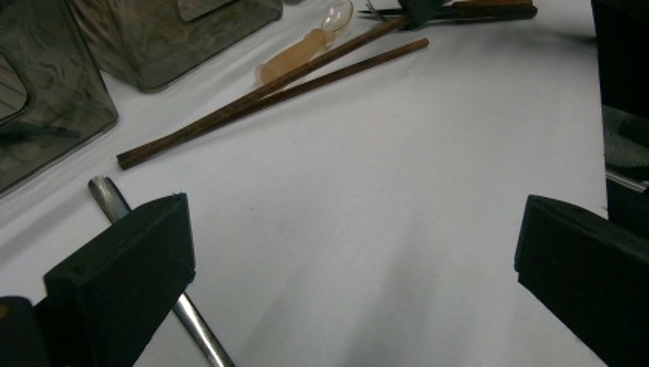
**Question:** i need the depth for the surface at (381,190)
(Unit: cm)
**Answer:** That's 17.6 cm.

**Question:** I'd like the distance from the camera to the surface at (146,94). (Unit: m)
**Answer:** About 0.206 m.

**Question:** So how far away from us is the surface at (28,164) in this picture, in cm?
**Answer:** Somewhere near 15.5 cm.

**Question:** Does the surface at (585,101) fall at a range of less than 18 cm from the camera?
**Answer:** no

